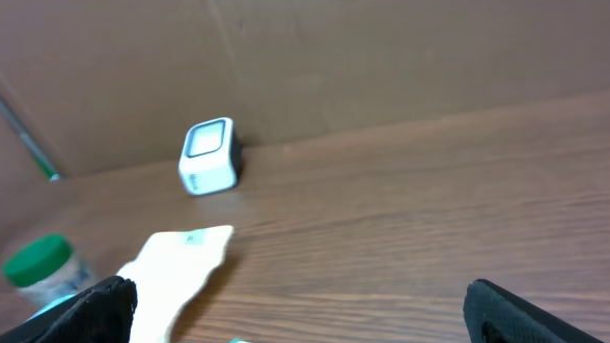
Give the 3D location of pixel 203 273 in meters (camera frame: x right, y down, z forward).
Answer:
(-0.109, 0.110, 0.362)

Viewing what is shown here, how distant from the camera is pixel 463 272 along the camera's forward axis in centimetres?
30.3

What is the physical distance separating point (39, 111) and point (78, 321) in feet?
3.197

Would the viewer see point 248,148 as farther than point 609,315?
Yes

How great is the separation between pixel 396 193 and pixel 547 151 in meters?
0.194

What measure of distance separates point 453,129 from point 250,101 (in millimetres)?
374

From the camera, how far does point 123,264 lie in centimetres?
46.7

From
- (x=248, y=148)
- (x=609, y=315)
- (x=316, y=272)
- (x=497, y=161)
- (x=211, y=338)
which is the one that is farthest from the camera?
(x=248, y=148)

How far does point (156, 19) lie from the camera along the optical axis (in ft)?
2.033

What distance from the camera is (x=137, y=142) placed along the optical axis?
793 millimetres

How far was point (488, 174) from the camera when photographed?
0.413 m

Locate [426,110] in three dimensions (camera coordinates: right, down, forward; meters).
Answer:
(0.215, -0.108, 0.591)

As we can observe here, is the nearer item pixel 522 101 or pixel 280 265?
pixel 280 265

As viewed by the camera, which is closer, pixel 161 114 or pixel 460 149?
pixel 460 149

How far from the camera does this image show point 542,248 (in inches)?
11.81

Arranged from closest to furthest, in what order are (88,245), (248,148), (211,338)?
(211,338) → (88,245) → (248,148)

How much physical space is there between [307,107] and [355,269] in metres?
0.376

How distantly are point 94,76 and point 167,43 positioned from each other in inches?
8.32

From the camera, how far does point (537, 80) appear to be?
52.7cm

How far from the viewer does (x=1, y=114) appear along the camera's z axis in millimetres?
861

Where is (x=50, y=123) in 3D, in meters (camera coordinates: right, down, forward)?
(-0.633, -0.118, 0.831)

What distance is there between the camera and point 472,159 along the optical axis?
450 millimetres

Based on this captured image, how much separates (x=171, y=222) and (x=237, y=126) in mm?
254
